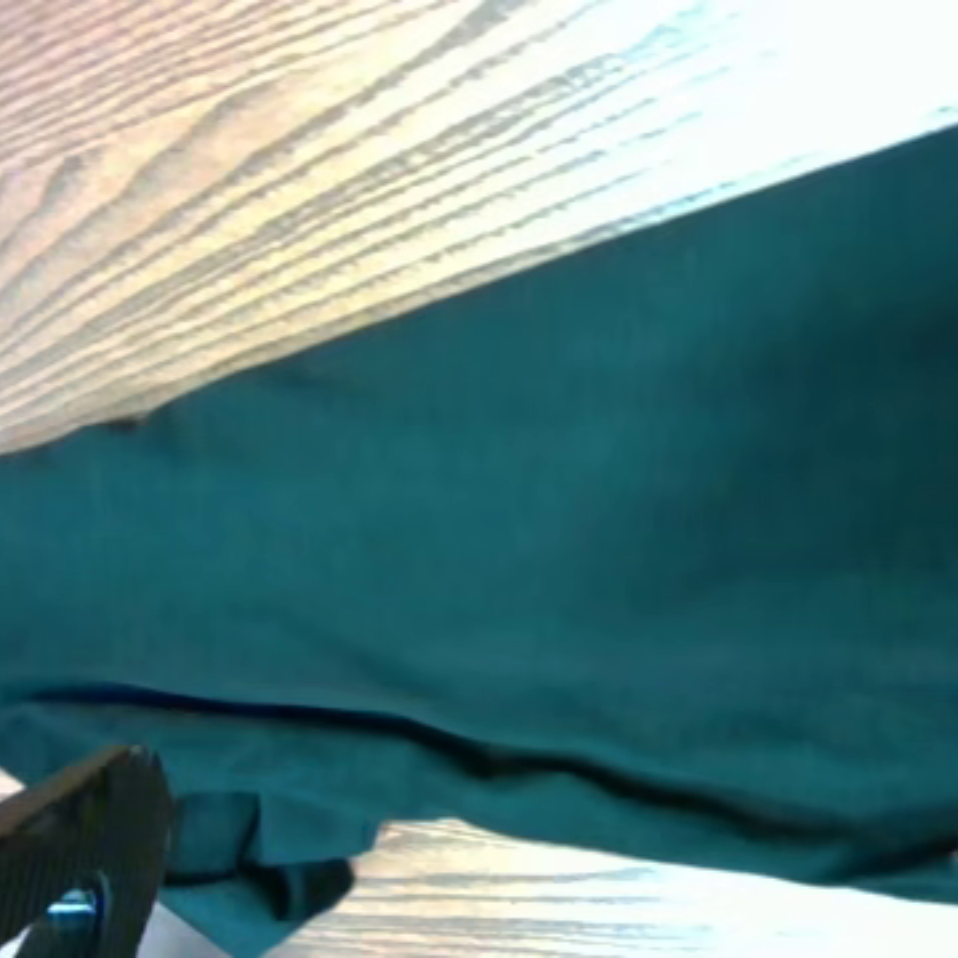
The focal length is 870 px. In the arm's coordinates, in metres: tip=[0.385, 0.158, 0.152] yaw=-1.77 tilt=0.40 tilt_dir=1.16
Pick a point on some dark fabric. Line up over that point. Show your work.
Dark fabric: pixel (898, 477)
Where the gripper would land: (797, 422)
Offset right in the image ≈ 0.027 m
Offset up in the image ≈ -0.012 m
Image right, in the arm's axes = (cos(yaw), sin(yaw)) = (cos(-1.77), sin(-1.77)) = (-0.198, -0.980)
Image up, in the arm's axes = (-sin(yaw), cos(yaw)) = (0.980, -0.198)
Move = offset right × image right + offset up × image up = 0.027 × (-0.198, -0.980) + (-0.012) × (0.980, -0.198) = (-0.017, -0.024) m
Goal = tip + move = (0.385, 0.158) + (-0.017, -0.024) = (0.368, 0.134) m
Distance to move = √((-0.017)² + (-0.024)²) = 0.029 m
Lined up before moving (within 0.02 m)? 0.029 ≥ 0.02, so no
